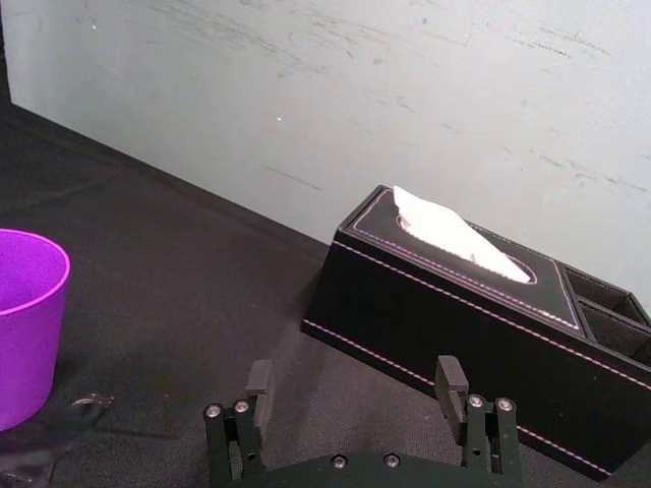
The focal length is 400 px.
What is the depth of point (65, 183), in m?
0.388
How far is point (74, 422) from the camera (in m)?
0.203
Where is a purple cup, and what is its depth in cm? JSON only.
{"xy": [26, 326], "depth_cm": 16.4}
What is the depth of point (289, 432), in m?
0.237
